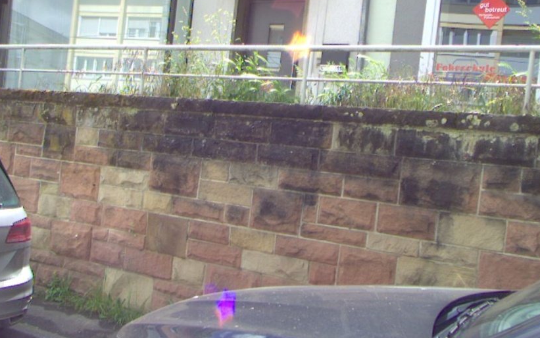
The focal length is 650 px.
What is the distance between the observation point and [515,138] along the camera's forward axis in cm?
411

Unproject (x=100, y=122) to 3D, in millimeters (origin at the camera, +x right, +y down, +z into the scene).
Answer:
(-1498, -393, 5671)

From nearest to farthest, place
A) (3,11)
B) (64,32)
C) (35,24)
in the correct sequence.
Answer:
(64,32)
(35,24)
(3,11)

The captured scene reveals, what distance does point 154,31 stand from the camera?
10101 millimetres

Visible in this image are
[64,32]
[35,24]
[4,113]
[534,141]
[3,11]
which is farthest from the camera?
[3,11]

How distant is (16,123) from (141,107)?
1585 mm

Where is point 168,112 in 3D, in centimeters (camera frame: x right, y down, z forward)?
(-85, -44, 536)

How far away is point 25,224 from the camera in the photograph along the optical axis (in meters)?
4.59

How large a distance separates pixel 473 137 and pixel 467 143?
0.05 metres

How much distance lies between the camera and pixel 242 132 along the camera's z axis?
493 centimetres

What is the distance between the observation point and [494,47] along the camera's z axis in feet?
14.1

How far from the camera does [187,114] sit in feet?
17.2

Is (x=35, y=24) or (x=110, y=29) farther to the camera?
(x=35, y=24)

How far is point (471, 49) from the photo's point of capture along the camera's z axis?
4367 mm

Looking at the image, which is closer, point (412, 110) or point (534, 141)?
point (534, 141)

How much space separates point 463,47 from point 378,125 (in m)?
0.73

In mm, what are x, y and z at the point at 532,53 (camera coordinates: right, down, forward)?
(1660, -701, 4253)

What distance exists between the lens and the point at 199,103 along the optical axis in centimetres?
510

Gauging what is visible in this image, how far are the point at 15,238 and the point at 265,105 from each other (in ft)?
7.16

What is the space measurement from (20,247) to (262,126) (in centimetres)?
192

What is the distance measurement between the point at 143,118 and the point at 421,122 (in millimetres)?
2314

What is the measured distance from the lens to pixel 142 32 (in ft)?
33.4

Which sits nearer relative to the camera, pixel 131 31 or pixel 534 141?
pixel 534 141
